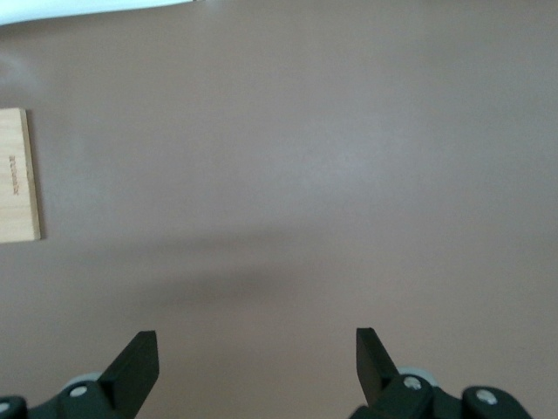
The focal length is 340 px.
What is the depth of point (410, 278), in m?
0.611
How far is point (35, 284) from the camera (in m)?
0.631
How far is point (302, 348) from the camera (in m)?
0.621
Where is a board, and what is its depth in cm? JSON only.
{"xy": [18, 196], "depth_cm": 61.0}
